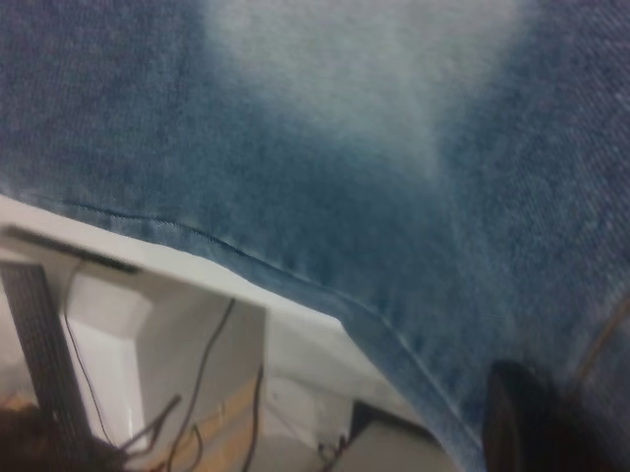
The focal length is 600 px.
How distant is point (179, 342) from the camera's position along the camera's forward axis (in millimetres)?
1140

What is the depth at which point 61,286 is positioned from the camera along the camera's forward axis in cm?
110.2

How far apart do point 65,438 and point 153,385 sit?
0.246 metres

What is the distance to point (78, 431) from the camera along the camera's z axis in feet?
3.837

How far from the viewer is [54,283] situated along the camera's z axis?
1.104 metres

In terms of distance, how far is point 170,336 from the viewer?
3.663 feet

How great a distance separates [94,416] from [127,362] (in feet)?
0.612

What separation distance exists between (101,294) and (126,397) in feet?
0.627

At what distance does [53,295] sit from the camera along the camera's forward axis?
3.597ft

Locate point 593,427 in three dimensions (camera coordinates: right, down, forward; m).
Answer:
(0.052, 0.034, 0.111)

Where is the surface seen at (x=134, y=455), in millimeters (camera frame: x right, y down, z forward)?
(-325, 398, 1120)

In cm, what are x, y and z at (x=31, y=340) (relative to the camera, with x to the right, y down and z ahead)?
(-52.1, 18.6, 113.3)

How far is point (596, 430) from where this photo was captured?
111 millimetres

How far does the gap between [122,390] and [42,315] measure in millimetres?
204

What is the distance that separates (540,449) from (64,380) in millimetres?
1194

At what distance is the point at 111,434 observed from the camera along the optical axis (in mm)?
1143

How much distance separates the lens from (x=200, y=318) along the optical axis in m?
1.169
